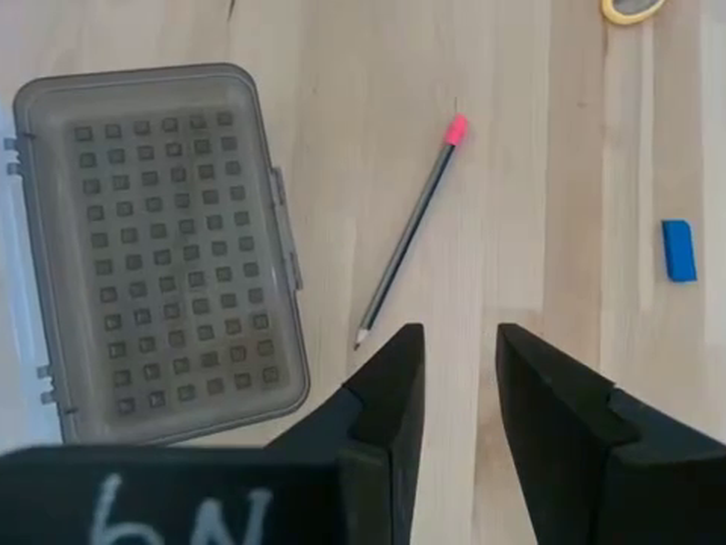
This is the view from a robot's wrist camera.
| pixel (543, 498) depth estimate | 0.08 m |
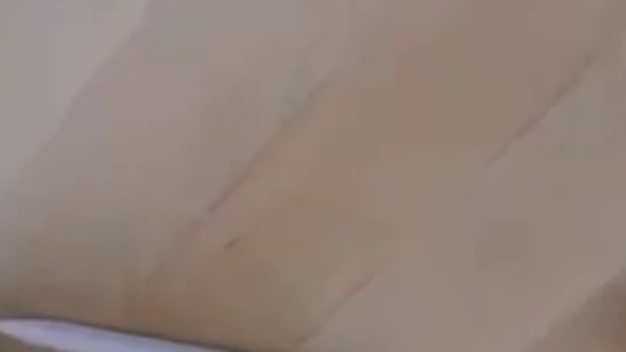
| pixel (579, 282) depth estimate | 0.21 m |
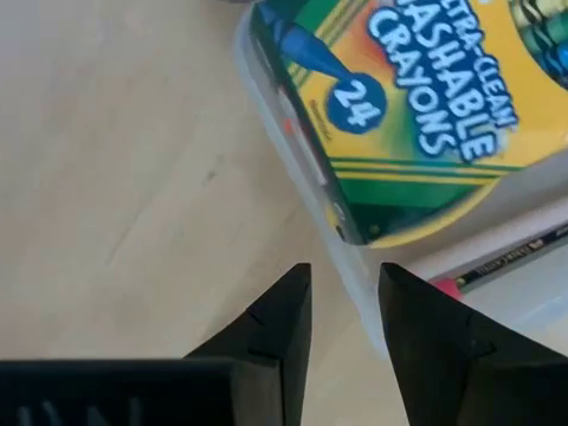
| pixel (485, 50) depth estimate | 0.10 m |
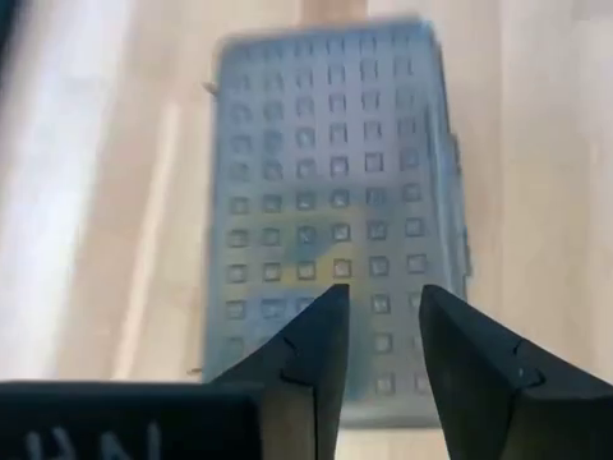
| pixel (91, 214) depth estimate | 0.30 m |
